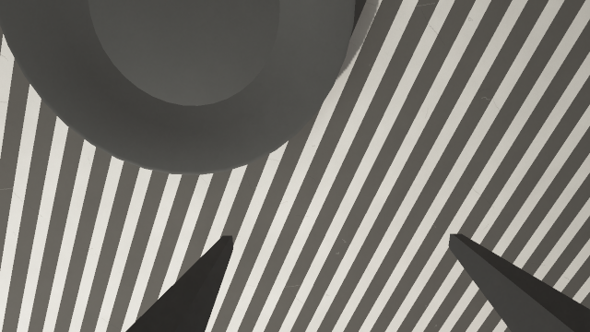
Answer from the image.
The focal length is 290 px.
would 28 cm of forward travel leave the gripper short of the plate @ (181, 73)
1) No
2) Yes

1

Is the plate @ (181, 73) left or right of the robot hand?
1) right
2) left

2

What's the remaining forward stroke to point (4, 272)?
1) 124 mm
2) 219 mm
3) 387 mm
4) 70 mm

1

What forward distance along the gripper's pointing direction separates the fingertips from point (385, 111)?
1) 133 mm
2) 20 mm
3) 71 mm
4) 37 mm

1

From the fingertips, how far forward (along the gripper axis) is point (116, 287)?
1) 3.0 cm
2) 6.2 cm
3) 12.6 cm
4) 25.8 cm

3

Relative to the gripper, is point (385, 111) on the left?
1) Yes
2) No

2

